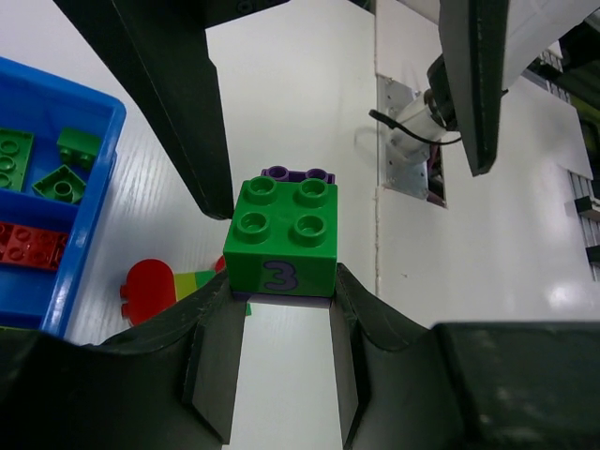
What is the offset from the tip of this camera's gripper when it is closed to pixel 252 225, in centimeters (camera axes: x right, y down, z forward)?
(-0.8, -1.8, -4.0)

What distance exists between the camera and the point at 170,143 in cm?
10.7

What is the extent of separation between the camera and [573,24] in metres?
0.337

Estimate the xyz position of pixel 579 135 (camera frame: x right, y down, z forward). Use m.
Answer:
(0.658, -0.214, 0.865)

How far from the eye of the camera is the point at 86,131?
1.058 ft

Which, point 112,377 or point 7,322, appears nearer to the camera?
point 112,377

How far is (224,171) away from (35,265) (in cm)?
24.9

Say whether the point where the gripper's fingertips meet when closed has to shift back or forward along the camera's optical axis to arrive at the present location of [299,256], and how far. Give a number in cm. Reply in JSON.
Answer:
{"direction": "back", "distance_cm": 4.8}

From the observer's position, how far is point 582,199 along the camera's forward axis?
0.744m

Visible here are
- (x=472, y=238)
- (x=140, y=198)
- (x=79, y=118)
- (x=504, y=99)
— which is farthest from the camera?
(x=504, y=99)

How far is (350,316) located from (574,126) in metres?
1.036

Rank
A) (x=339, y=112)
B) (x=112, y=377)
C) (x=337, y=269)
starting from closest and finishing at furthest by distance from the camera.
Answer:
(x=112, y=377)
(x=337, y=269)
(x=339, y=112)

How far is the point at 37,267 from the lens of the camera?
0.954ft

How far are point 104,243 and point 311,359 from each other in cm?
23.7

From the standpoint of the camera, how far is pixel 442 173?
583 millimetres

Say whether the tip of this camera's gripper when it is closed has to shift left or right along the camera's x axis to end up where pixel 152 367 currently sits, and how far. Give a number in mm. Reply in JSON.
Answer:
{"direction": "left", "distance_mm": 16}

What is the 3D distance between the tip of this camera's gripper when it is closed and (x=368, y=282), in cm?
31.8

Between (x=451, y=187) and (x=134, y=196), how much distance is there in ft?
1.511

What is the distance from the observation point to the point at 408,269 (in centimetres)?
48.8

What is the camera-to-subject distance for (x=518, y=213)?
2.126ft

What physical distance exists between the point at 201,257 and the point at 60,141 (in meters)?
0.160

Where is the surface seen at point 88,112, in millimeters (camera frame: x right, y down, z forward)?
(-177, -93, 300)

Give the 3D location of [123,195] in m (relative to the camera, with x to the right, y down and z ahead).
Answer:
(-0.176, -0.029, 0.356)

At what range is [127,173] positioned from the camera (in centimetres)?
36.4

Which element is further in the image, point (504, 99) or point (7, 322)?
point (504, 99)

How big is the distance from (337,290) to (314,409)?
314 millimetres

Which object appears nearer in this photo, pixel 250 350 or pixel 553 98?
pixel 250 350
